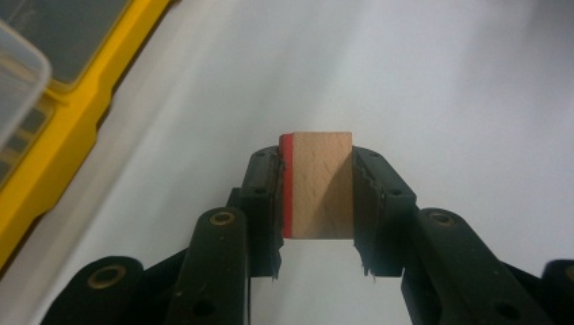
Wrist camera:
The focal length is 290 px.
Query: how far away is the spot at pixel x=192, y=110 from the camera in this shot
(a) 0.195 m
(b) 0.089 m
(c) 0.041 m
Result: a
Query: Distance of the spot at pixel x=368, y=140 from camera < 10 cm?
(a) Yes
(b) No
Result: b
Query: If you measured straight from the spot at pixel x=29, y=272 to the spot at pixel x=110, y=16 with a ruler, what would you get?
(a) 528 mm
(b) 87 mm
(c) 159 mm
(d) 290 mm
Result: c
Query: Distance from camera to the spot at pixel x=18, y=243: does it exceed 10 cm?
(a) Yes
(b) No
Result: a
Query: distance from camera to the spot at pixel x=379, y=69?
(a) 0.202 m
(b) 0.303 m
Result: a
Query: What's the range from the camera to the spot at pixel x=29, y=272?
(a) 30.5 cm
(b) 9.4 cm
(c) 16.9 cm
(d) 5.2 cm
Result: c
